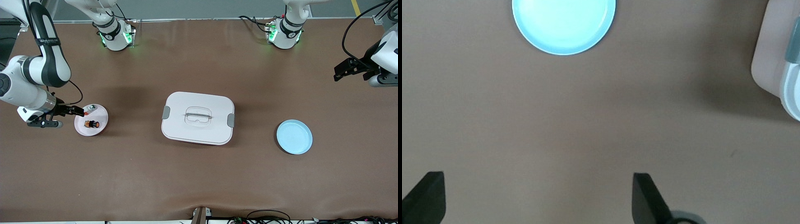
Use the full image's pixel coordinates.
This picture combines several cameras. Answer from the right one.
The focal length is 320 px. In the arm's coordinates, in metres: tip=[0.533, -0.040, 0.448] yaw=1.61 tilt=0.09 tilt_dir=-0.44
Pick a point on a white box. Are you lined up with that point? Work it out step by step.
White box: at (796, 63)
Going straight down, the gripper lands at: (562, 63)
Error right in the image ~ 0.329 m
Error up in the image ~ 0.019 m
Image right, in the arm's axes = (cos(yaw), sin(yaw)) = (cos(1.61), sin(1.61)) = (-0.039, 0.999)
Image up, in the arm's axes = (-sin(yaw), cos(yaw)) = (-0.999, -0.039)
Move = error right * image right + error up * image up = 0.329 * (-0.039, 0.999) + 0.019 * (-0.999, -0.039) = (-0.032, 0.328) m
New position = tip + move = (0.533, -0.040) + (-0.032, 0.328) = (0.501, 0.288) m
Length of the move = sqrt((-0.032)**2 + 0.328**2) = 0.330 m
Lined up (within 0.02 m)? 0.330 >= 0.02, so no
